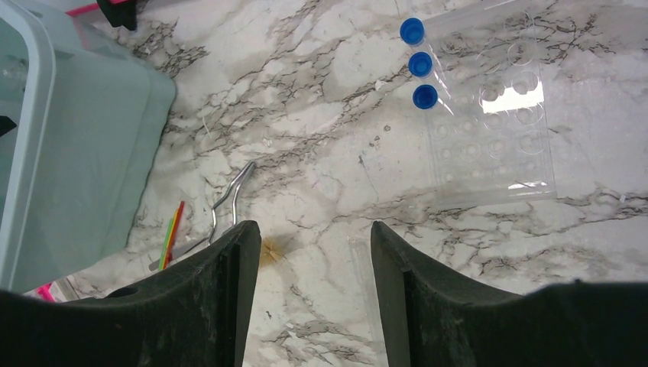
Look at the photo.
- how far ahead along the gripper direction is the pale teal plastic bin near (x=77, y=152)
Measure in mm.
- 128 mm along the approach axis.
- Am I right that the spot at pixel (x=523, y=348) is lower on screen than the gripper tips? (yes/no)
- Yes.
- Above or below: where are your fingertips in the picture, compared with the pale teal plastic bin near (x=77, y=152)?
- In the picture, the fingertips are below the pale teal plastic bin near (x=77, y=152).
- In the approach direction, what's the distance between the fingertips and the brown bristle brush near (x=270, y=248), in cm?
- 9.0 cm more.
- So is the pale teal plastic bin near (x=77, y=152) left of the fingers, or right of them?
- I'm going with left.
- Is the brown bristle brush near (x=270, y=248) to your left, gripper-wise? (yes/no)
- Yes.
